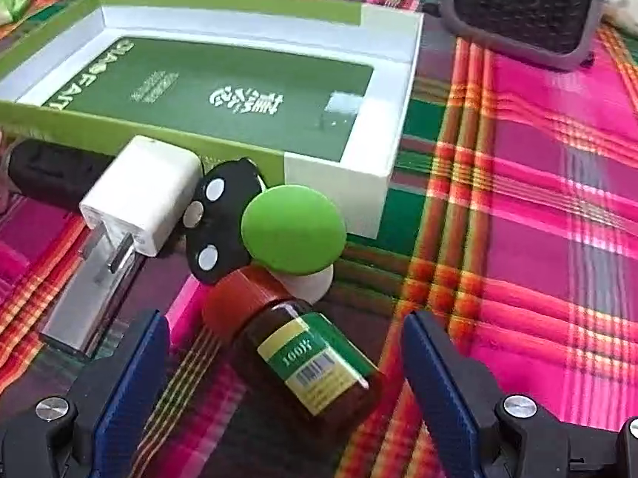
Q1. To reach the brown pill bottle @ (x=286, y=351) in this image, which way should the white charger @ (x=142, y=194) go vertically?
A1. Down

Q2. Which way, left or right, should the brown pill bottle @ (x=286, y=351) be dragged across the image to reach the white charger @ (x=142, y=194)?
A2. Left

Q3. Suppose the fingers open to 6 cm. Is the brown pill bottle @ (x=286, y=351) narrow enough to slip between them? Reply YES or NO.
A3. YES

